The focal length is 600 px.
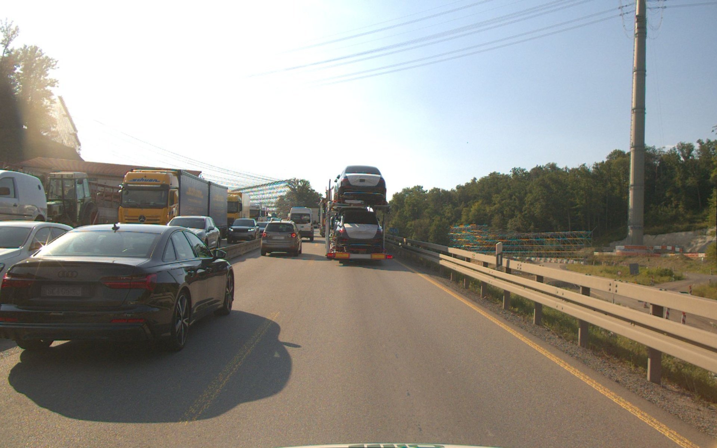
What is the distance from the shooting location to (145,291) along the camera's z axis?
5841 millimetres

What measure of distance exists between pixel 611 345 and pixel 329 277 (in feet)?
31.1

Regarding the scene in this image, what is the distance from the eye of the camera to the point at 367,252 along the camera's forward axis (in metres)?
24.4

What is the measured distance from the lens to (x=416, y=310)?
35.4 ft

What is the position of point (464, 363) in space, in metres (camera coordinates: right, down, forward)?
(1.10, 1.51, 6.65)

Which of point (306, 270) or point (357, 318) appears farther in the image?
point (306, 270)

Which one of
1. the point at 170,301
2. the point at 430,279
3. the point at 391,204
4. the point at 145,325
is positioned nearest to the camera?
the point at 145,325

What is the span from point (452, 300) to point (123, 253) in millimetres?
7909

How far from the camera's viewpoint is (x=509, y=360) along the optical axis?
276 inches

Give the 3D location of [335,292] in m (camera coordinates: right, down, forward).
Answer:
(-0.65, 1.55, 13.59)

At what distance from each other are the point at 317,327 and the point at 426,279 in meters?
8.38

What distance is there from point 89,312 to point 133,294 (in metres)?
0.39

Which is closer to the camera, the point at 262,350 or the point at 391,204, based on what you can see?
the point at 262,350

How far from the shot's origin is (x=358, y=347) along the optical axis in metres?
7.39

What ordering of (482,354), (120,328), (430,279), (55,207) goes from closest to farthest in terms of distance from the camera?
(120,328), (482,354), (430,279), (55,207)

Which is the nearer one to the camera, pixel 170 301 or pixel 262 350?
pixel 170 301

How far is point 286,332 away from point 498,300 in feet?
22.8

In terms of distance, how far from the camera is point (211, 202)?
4072cm

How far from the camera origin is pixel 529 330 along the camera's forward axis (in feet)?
29.1

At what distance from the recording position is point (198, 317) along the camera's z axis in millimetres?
7917

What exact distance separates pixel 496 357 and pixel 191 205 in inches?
1175

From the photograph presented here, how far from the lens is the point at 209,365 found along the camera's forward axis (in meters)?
6.42

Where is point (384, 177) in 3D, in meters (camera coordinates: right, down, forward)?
(0.76, -1.54, 22.60)
